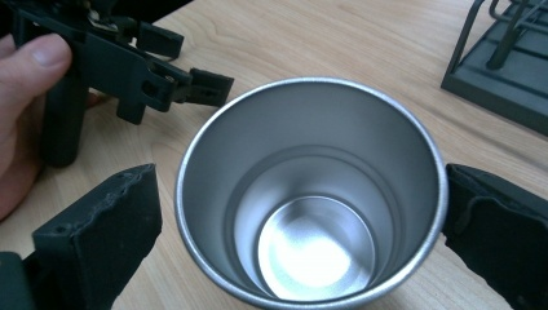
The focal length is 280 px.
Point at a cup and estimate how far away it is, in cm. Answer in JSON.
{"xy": [310, 190], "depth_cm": 14.1}
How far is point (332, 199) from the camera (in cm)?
14.0
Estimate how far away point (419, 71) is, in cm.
21.0
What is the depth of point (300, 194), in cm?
14.2
